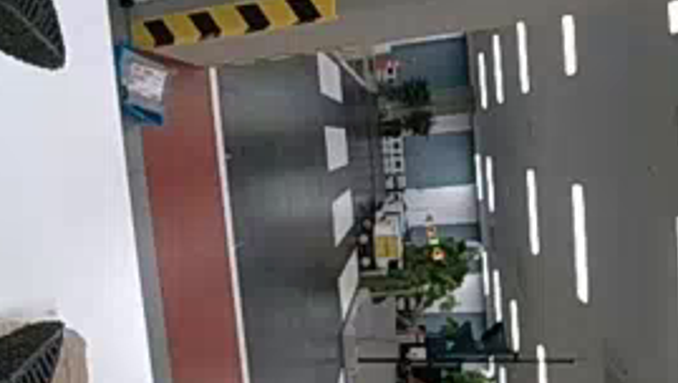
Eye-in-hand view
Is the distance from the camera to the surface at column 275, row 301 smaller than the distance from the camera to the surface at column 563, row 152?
yep
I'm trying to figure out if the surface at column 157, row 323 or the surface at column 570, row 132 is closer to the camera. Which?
the surface at column 157, row 323
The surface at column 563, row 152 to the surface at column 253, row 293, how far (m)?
4.71 meters
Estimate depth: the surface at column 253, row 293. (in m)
3.42 meters
